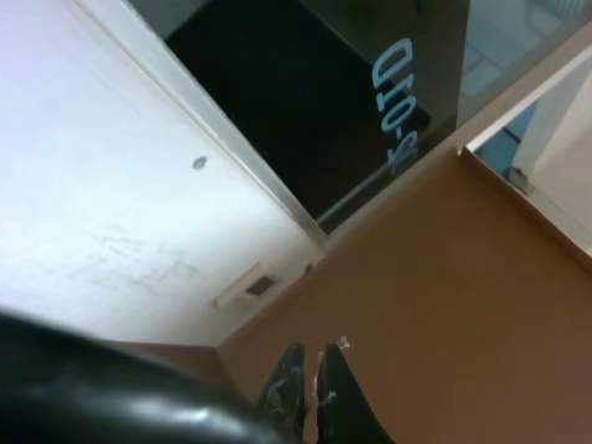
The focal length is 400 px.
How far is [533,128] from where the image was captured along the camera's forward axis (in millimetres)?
1557

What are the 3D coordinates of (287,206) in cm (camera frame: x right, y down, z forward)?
(-1.3, -2.9, 76.3)

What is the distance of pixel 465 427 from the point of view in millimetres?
766

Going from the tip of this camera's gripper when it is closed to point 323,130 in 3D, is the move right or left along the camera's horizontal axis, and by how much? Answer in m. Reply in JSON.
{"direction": "right", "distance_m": 0.044}

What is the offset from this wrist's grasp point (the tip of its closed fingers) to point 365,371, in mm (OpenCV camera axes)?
(148, 291, 764)

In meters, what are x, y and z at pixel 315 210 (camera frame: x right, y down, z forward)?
(0.044, -0.026, 0.880)

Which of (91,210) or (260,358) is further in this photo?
(260,358)

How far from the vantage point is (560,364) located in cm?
74.4

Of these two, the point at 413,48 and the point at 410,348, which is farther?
the point at 410,348

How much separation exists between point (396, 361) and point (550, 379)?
0.30 m

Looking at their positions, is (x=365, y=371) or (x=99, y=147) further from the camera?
(x=365, y=371)

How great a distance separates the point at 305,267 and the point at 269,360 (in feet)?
0.76

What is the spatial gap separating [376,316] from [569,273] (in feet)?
1.34

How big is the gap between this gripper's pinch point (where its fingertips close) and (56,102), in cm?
35.1

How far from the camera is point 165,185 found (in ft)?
1.61

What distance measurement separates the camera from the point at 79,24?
313 mm

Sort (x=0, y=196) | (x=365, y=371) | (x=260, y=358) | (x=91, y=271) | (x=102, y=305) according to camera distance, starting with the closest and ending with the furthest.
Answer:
(x=0, y=196) → (x=91, y=271) → (x=102, y=305) → (x=365, y=371) → (x=260, y=358)

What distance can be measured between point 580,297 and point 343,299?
1.606 feet

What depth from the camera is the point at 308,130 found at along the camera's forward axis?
661 millimetres

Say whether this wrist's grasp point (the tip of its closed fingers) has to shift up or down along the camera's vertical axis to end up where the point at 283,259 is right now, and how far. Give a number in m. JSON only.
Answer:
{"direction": "down", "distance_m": 0.045}

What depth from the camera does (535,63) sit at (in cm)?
97.0

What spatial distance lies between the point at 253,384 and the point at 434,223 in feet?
1.84

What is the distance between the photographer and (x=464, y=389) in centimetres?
78.7

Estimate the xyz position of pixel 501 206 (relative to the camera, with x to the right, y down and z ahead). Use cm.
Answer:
(46.7, -3.5, 88.0)

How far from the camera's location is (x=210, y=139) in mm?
481

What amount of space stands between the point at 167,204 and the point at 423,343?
2.008ft

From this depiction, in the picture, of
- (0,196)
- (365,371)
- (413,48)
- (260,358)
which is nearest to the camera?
(0,196)
